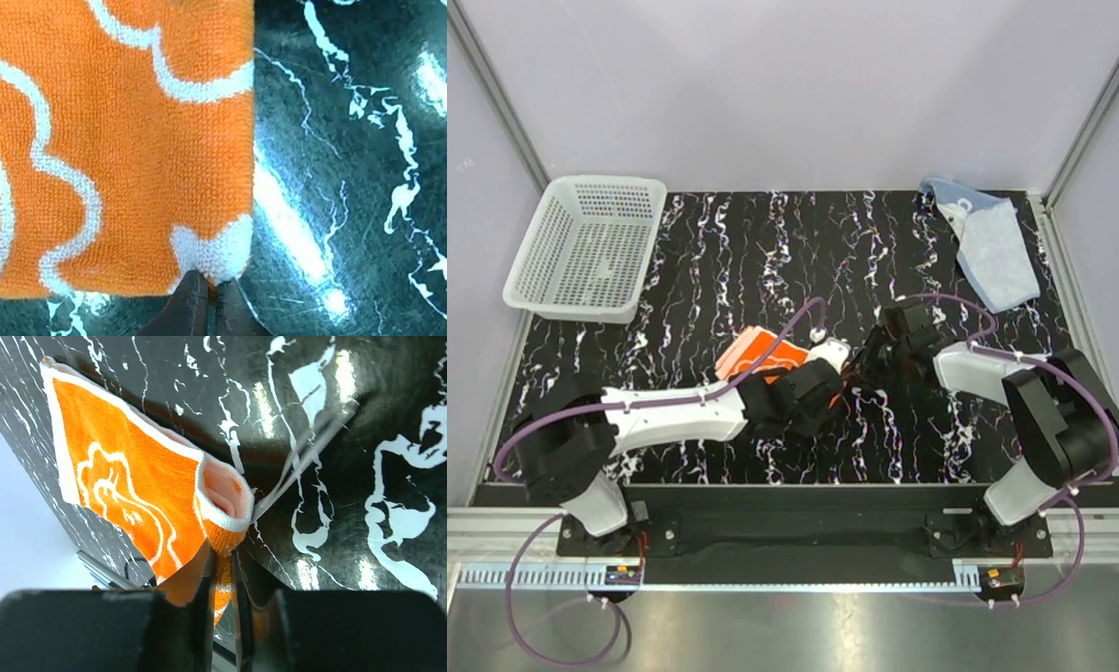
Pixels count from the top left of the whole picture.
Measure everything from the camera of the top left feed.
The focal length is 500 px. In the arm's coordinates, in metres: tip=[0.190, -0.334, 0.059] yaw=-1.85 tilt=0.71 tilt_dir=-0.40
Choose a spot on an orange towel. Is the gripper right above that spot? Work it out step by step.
Orange towel: at (3, 107)
Where the gripper would land: (213, 291)
Offset right in the image ≈ -0.069 m
Offset up in the image ≈ 0.055 m
Image right, in the arm's axes = (cos(yaw), sin(yaw)) = (cos(-1.85), sin(-1.85)) = (-0.276, -0.961)
Image up, in the arm's axes = (-sin(yaw), cos(yaw)) = (0.961, -0.276)
Move = offset right * image right + offset up * image up = -0.069 * (-0.276, -0.961) + 0.055 * (0.961, -0.276) = (0.072, 0.051) m
New position = tip + move = (0.190, -0.334) + (0.072, 0.051) = (0.262, -0.283) m
Length of the move = sqrt(0.072^2 + 0.051^2) = 0.088 m
Lined up (within 0.02 m)? 0.088 >= 0.02, so no
